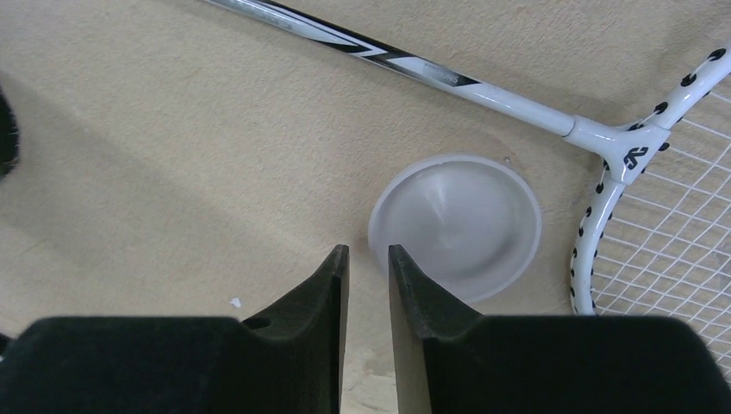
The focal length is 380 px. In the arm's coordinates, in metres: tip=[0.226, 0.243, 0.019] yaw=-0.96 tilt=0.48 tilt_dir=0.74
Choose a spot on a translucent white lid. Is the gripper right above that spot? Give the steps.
Translucent white lid: at (460, 224)
Where the gripper would land: (370, 240)
Gap right in the picture ≈ 0.037 m
Gap up in the picture ≈ 0.007 m
Picture right, in the arm's axes = (cos(yaw), sin(yaw)) = (cos(-0.96), sin(-0.96)) = (0.574, -0.819)
Picture up, in the arm's axes = (-sin(yaw), cos(yaw)) = (0.819, 0.574)
Move = gap right · picture right + gap up · picture up = 0.037 · (0.574, -0.819) + 0.007 · (0.819, 0.574) = (0.027, -0.026) m
Target = tip + move = (0.226, 0.243) + (0.027, -0.026) = (0.253, 0.217) m
Length of the move = √(0.027² + (-0.026)²) = 0.037 m
Lined up (within 0.02 m)? 0.037 ≥ 0.02, so no
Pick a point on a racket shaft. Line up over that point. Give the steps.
Racket shaft: at (388, 60)
Where the gripper would land: (370, 240)
Gap right in the picture ≈ 0.007 m
Gap up in the picture ≈ 0.071 m
Picture right, in the arm's axes = (cos(yaw), sin(yaw)) = (cos(-0.96), sin(-0.96)) = (0.574, -0.819)
Picture up, in the arm's axes = (-sin(yaw), cos(yaw)) = (0.819, 0.574)
Move = gap right · picture right + gap up · picture up = 0.007 · (0.574, -0.819) + 0.071 · (0.819, 0.574) = (0.062, 0.035) m
Target = tip + move = (0.226, 0.243) + (0.062, 0.035) = (0.288, 0.278) m
Length of the move = √(0.062² + 0.035²) = 0.071 m
Lined up before moving (within 0.02 m)? 0.071 ≥ 0.02, so no
